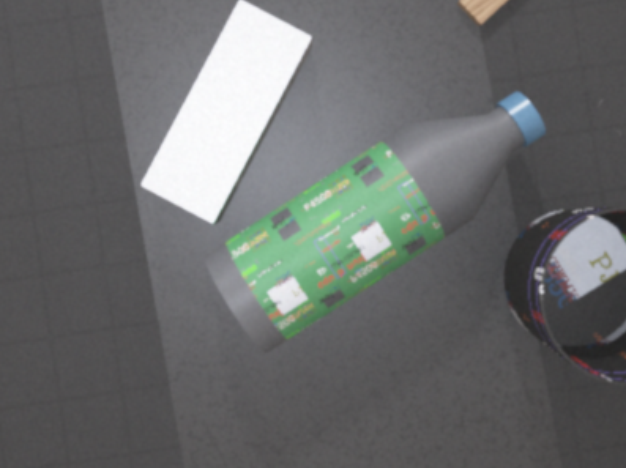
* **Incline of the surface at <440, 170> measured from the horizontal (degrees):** 4
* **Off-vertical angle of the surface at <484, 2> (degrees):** 90
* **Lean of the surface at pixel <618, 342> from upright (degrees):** 3
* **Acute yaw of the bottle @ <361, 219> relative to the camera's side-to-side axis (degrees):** 33
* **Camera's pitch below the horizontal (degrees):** 87
